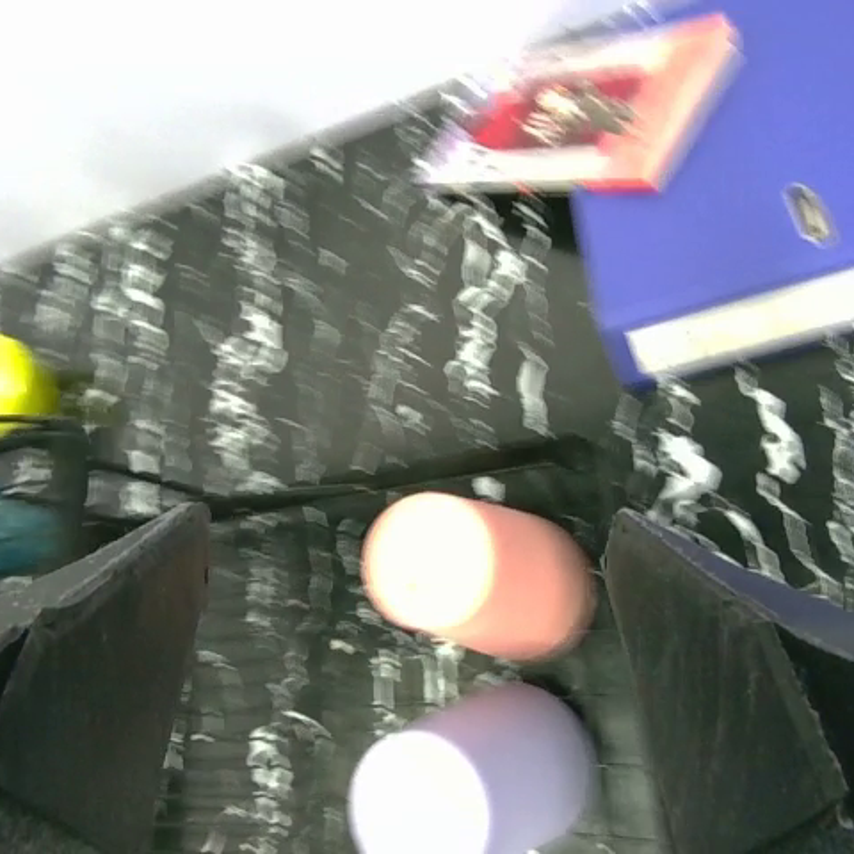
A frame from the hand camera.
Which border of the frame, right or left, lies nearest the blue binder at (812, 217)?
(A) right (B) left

(A) right

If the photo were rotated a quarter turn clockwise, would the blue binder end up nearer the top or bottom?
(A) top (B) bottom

(B) bottom

